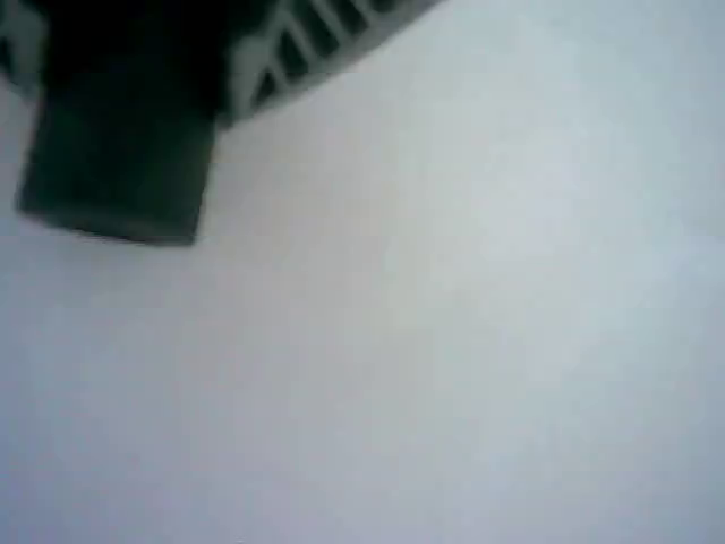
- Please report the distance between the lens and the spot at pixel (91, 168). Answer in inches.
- About 3.8 inches
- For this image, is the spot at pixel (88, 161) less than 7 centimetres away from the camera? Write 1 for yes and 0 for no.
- 0
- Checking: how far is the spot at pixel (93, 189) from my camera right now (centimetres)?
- About 9.7 centimetres
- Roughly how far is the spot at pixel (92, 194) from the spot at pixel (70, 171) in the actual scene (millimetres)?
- About 6 millimetres
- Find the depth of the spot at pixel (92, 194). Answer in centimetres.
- About 9.7 centimetres
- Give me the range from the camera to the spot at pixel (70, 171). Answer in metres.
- About 0.097 metres
